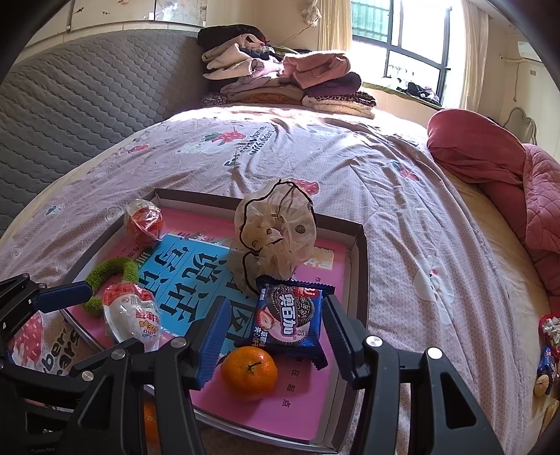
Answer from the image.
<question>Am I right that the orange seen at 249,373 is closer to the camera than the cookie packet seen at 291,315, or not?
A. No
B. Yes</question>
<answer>B</answer>
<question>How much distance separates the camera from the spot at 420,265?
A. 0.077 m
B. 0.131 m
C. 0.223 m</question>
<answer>C</answer>
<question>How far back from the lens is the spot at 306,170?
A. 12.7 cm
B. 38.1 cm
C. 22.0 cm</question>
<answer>B</answer>
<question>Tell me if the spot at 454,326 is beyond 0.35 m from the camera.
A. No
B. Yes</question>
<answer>A</answer>
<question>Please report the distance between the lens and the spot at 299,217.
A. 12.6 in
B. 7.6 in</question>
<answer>B</answer>
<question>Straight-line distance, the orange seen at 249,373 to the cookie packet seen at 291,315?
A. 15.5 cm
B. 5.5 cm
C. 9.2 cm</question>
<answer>B</answer>
